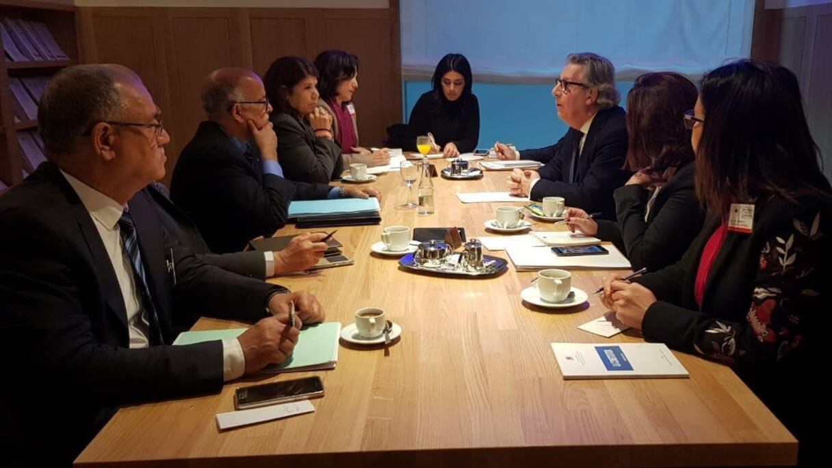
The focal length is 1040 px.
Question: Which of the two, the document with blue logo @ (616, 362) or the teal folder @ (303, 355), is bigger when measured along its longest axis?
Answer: teal folder

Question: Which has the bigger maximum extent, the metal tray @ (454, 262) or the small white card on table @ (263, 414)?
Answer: metal tray

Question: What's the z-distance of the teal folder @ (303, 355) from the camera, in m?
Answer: 1.94

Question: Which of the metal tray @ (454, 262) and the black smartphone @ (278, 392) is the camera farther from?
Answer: metal tray

